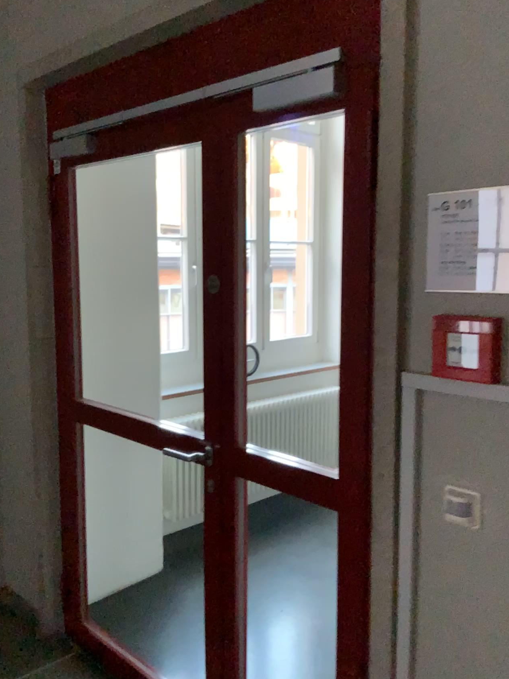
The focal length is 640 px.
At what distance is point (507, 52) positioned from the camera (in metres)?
1.24

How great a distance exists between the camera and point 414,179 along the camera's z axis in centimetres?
141

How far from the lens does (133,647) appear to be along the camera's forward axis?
279cm

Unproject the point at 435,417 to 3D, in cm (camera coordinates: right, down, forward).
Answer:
(41, 18, 144)

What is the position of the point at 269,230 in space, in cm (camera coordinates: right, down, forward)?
(11, -80, 471)

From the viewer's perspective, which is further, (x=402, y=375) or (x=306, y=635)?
(x=306, y=635)

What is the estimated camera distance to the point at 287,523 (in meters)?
4.02

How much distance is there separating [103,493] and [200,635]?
32.8 inches

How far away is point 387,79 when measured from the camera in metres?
1.42

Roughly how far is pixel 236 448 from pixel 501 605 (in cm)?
89

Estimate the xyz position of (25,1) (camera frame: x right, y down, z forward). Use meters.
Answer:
(-0.96, -1.42, 2.67)

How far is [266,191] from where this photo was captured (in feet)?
15.4

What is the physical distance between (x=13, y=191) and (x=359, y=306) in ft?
6.50

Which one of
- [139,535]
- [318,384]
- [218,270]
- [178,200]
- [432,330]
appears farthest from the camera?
[318,384]

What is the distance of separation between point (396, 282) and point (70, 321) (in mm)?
1682

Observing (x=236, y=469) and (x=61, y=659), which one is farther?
(x=61, y=659)

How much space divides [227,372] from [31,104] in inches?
59.5

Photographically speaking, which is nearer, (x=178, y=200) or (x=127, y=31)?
(x=127, y=31)

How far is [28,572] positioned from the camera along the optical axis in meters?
3.11

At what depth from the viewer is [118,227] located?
3.13m

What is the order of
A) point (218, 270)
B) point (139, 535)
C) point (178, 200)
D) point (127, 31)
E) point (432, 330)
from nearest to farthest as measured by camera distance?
point (432, 330) → point (218, 270) → point (127, 31) → point (139, 535) → point (178, 200)

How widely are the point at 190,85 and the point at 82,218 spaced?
116cm

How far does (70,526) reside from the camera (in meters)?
2.78
